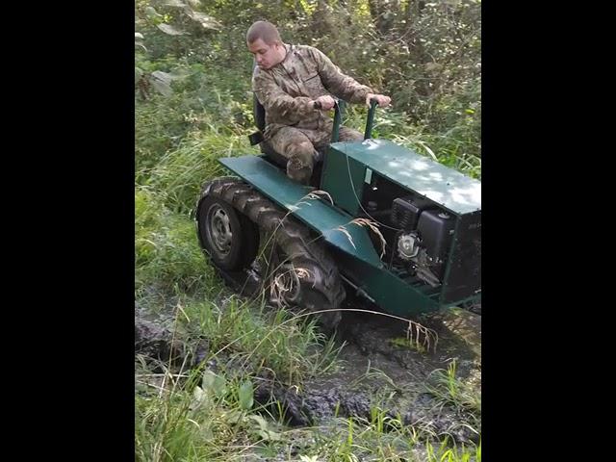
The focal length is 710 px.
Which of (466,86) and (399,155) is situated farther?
(466,86)

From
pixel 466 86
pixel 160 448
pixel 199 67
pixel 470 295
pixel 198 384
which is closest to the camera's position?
pixel 160 448

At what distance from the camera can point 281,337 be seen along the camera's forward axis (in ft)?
8.62

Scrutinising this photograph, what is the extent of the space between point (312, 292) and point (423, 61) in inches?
115

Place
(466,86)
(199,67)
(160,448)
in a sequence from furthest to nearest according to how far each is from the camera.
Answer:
(466,86) → (199,67) → (160,448)

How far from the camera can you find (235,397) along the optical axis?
225 cm

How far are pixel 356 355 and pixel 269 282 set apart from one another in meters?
0.55

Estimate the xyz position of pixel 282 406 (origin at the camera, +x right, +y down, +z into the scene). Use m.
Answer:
(-0.09, 0.60, 2.43)

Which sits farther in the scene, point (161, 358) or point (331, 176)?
point (331, 176)

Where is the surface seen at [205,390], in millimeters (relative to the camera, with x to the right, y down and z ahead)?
(-302, 469, 2100)

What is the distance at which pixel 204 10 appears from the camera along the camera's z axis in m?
3.27

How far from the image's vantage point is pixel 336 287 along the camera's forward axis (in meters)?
2.93

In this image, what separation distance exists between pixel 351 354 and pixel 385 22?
9.95ft

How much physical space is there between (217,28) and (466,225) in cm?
138

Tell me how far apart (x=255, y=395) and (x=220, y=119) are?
2376mm

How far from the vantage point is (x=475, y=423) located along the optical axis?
2.43 meters

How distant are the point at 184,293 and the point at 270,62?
109 cm

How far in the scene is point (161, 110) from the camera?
3.83 meters

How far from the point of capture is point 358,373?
2736mm

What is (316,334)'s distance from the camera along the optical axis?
9.50 feet

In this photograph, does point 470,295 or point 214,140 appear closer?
point 470,295

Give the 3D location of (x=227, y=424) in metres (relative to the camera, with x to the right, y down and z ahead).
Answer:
(-0.23, 0.56, 2.05)

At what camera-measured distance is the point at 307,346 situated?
2752 millimetres
